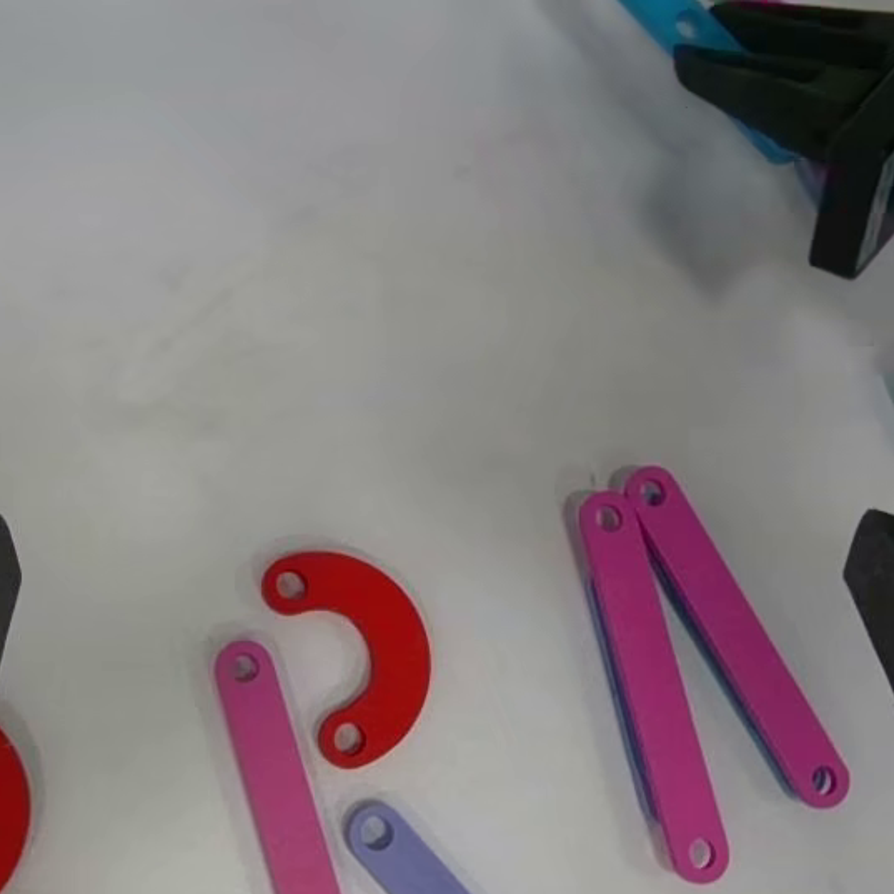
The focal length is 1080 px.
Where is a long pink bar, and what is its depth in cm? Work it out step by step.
Pixel: (623, 585)
Edges: (595, 494), (702, 881)
Size in the image = √((702 - 595)² + (881 - 494)²) = 402 px
Real size ≈ 13.0 cm
Depth = focal length · real size / size in the image = 1080 · 13.0 / 402 = 34.9 cm
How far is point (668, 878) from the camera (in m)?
0.35
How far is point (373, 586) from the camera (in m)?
0.34
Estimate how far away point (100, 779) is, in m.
0.31
